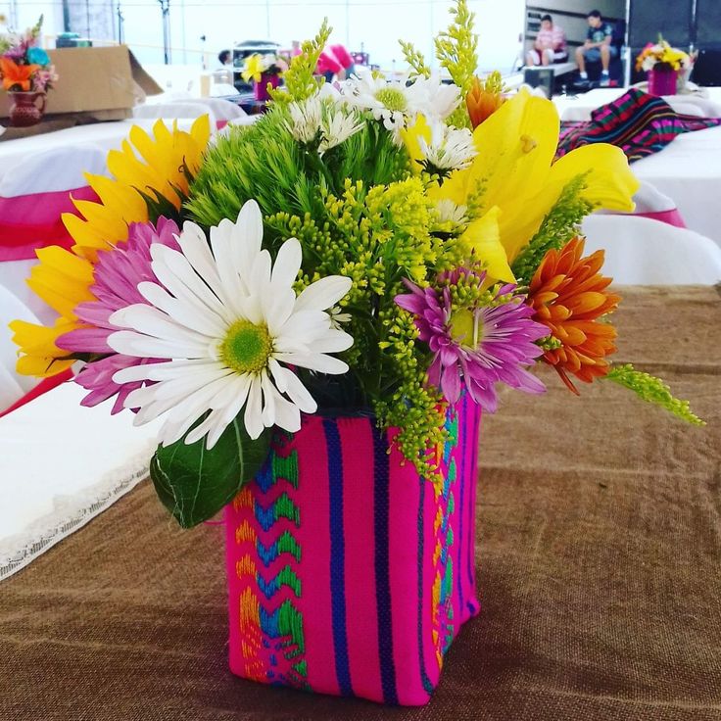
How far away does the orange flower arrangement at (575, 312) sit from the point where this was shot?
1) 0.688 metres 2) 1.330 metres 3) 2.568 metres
1) 0.688 metres
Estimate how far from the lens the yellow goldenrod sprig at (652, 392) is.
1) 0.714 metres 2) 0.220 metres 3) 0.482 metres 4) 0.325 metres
1) 0.714 metres
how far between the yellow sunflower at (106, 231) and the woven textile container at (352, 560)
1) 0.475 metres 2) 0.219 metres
2) 0.219 metres
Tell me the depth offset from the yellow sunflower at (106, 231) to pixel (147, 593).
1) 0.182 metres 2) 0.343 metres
1) 0.182 metres
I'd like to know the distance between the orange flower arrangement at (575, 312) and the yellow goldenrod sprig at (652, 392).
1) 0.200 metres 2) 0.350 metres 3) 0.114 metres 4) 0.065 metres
4) 0.065 metres
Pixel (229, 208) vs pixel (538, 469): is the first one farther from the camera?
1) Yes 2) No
2) No
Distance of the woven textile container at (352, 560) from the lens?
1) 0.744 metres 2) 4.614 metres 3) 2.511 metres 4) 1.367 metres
1) 0.744 metres
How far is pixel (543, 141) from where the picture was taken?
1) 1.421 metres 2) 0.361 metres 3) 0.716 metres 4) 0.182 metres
3) 0.716 metres
